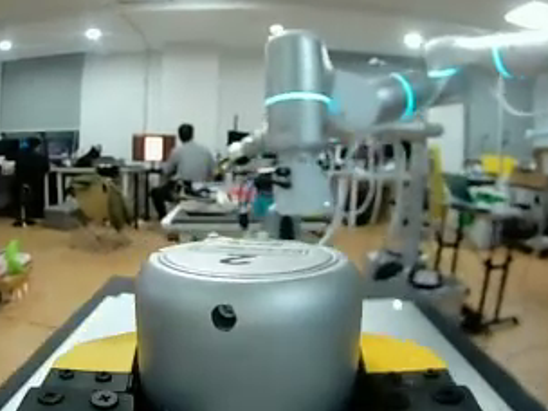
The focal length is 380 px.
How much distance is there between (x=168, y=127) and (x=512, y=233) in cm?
431.4

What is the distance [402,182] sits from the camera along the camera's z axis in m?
2.288

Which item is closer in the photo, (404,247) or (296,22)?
(404,247)

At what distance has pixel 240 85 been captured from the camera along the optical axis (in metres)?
4.801

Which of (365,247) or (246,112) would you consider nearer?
(365,247)

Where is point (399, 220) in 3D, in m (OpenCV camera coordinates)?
(0.790, 0.105, 2.325)

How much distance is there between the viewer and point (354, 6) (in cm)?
362.4

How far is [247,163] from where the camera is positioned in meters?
1.854

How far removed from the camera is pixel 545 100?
14.144 feet

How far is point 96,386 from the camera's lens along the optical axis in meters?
0.073

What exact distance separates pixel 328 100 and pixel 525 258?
3751 millimetres

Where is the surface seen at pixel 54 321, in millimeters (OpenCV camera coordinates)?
(-1321, 742, 1989)

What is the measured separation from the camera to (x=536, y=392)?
1.319 m

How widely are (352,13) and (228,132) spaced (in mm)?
2048

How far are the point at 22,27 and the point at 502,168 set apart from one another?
609.5cm

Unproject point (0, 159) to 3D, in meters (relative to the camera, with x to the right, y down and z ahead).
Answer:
(-3.768, -0.559, 4.281)

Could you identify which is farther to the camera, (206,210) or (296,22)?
(296,22)

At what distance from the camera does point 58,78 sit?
4558 millimetres

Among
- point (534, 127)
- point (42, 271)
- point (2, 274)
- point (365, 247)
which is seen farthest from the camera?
point (534, 127)

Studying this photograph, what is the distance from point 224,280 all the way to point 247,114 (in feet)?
16.244

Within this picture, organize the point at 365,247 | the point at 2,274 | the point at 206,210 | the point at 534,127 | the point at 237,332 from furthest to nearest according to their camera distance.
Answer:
the point at 534,127
the point at 365,247
the point at 2,274
the point at 206,210
the point at 237,332

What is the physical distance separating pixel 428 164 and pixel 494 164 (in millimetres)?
2785

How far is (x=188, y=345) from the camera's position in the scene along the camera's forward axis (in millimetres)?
70
